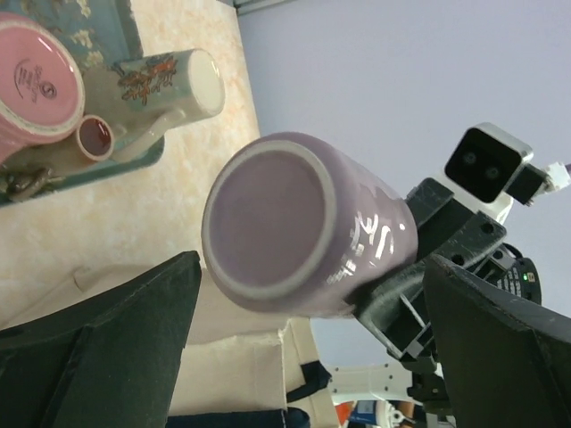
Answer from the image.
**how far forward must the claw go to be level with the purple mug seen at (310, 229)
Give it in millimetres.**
9

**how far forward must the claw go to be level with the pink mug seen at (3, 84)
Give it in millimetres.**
140

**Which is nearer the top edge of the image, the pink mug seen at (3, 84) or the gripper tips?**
the pink mug seen at (3, 84)

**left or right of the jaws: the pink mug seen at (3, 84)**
left

